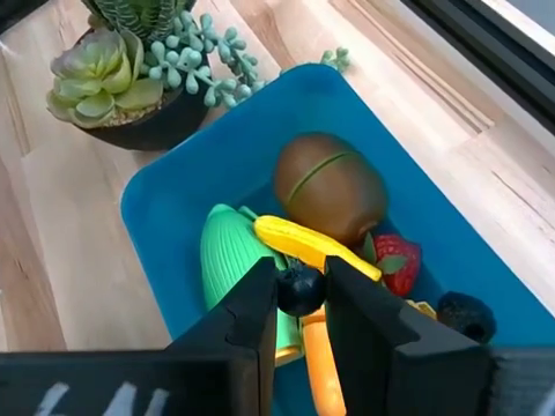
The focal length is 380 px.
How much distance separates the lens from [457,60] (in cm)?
23.8

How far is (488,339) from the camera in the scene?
158 mm

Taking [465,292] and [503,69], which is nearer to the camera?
[465,292]

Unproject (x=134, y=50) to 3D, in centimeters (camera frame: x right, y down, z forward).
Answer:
(-8.2, -9.0, 21.2)

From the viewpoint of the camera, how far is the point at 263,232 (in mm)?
190

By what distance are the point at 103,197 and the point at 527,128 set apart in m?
0.282

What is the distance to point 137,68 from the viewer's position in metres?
0.212

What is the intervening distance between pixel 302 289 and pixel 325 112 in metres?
0.124

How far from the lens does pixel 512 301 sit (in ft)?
0.458

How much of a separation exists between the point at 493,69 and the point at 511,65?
12 mm

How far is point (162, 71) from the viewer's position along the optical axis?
0.218 metres

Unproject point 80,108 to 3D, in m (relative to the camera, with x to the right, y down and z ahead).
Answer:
(-0.110, -0.056, 0.206)

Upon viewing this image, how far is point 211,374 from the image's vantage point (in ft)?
0.116

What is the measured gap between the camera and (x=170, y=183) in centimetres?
20.2

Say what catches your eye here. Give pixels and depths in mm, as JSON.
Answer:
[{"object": "small dark berry", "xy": [298, 290], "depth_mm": 99}, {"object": "red strawberry", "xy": [397, 262], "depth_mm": 177}, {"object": "tupperware", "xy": [163, 201], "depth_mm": 206}, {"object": "yellow banana", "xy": [310, 245], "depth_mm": 180}]

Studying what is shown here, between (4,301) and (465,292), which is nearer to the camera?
(465,292)

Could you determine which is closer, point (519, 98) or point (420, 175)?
point (420, 175)

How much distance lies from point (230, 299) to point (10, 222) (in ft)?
0.978
